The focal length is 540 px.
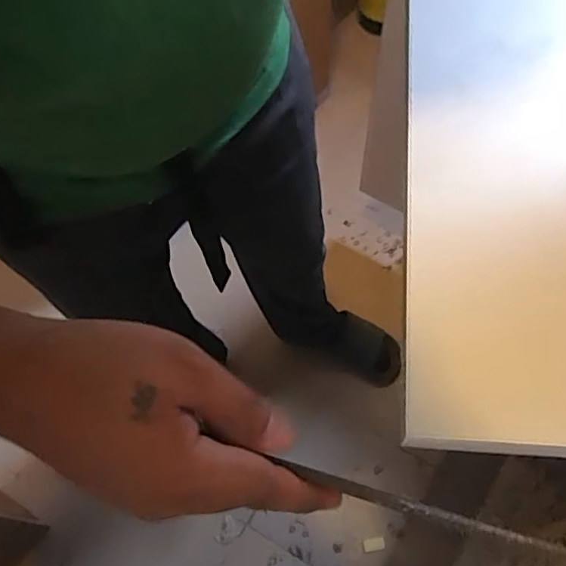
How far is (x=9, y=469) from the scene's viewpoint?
44.57 inches

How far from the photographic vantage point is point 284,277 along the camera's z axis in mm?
808

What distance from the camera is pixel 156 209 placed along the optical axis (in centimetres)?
56.5

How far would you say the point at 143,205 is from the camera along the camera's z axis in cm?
54.8

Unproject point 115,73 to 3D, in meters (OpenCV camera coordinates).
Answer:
(-0.082, -0.098, 0.286)

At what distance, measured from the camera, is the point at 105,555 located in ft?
3.416

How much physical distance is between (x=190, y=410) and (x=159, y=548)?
996 millimetres

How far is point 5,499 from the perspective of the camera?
3.620 ft

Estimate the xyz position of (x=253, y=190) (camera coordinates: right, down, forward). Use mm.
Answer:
(-33, -98, 635)

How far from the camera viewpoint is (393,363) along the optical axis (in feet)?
3.769

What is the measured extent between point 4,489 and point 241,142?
96.7cm

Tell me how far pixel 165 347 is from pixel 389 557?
0.955 metres

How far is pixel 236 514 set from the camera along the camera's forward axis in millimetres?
1056

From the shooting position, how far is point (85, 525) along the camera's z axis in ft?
3.509

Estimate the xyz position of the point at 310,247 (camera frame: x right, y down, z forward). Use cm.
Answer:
(4.0, -4.4, 79.6)
